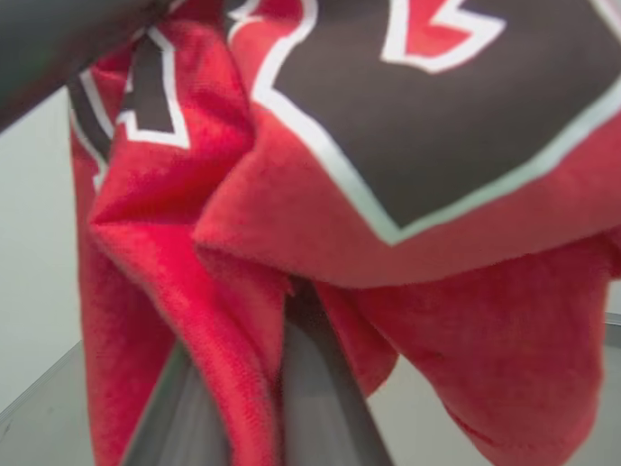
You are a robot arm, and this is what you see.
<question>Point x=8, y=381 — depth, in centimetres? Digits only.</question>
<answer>60.9</answer>
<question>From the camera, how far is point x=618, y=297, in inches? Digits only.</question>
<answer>25.5</answer>
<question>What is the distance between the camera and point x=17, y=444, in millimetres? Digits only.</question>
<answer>667</answer>
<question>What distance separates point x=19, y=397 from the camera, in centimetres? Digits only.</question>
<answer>63.0</answer>
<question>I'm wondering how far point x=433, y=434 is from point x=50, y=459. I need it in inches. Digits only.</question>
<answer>22.3</answer>
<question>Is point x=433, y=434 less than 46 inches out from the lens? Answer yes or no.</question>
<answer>Yes.</answer>
